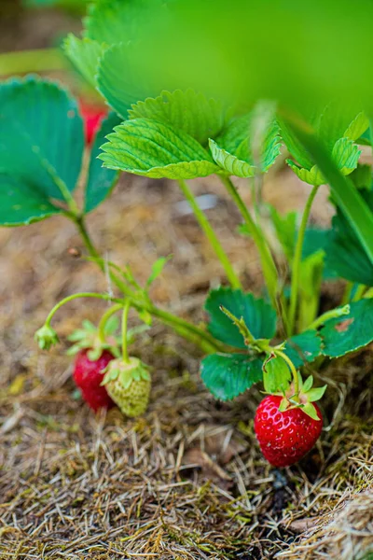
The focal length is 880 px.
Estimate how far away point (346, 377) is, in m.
0.42
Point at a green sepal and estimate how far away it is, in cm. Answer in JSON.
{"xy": [95, 340], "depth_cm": 41.2}
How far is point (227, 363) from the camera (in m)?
0.38
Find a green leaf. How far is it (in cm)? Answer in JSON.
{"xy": [156, 151], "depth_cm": 34.7}
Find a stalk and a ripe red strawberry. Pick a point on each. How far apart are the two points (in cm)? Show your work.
Stalk: at (149, 306), depth ≈ 39.6 cm
Ripe red strawberry: at (285, 431), depth ≈ 35.4 cm
Offset in the image plane ≈ 7.4 cm
Depth offset = 39.6 − 35.4 = 4.2 cm
Total distance = √(offset in the image plane² + depth offset²) = √(7.4² + 4.2²) = 8.5 cm
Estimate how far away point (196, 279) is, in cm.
51.4
